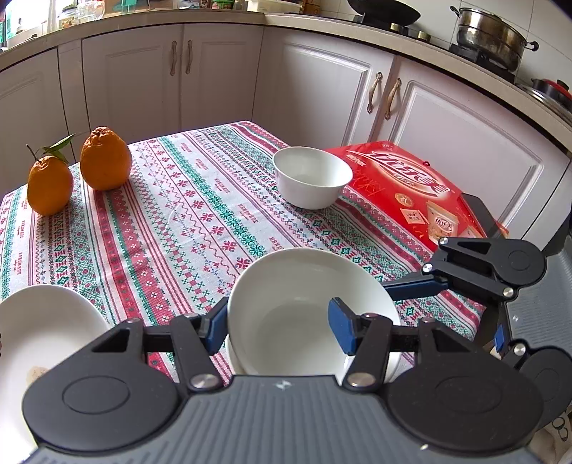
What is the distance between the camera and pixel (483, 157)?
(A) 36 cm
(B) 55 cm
B
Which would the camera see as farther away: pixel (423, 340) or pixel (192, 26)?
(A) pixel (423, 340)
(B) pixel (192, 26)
B
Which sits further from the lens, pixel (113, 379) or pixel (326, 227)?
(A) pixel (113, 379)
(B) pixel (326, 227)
B
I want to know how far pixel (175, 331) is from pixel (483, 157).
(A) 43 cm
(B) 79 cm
B
